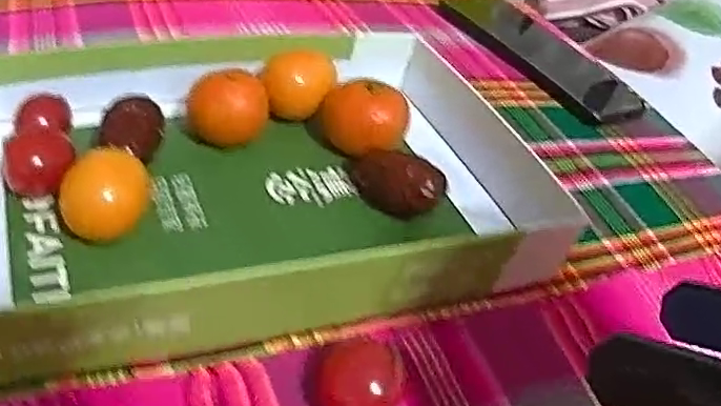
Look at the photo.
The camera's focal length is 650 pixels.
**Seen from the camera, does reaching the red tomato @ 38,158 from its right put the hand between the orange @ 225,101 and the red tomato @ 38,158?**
yes

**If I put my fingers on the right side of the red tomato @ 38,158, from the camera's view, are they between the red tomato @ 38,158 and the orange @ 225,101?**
yes

